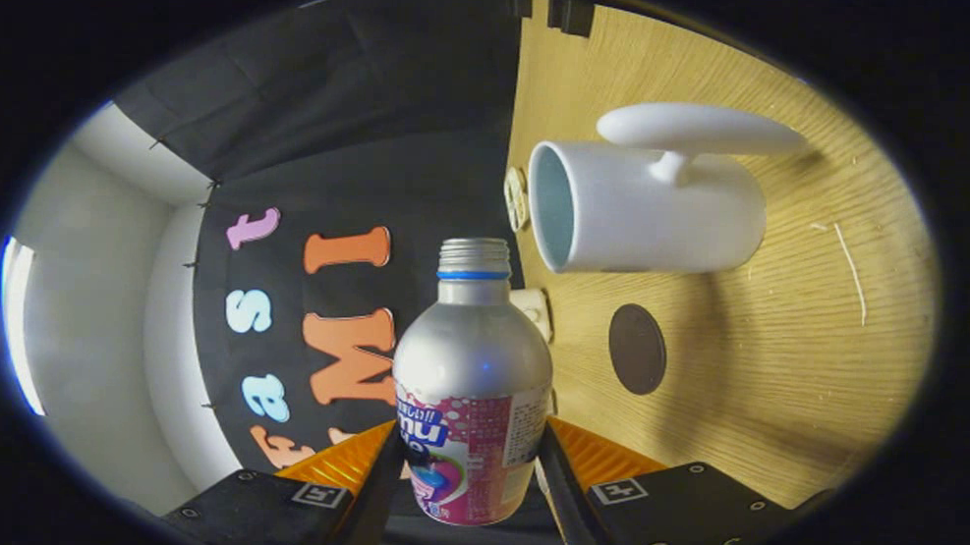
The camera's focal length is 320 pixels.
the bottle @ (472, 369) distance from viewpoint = 4 inches
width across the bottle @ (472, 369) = 2 inches
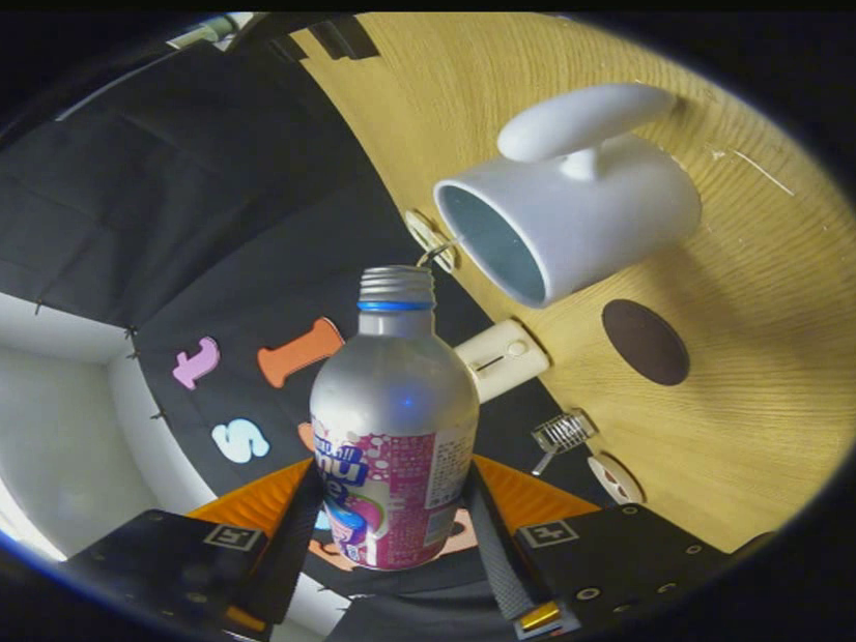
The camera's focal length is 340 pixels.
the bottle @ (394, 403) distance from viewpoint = 4 inches
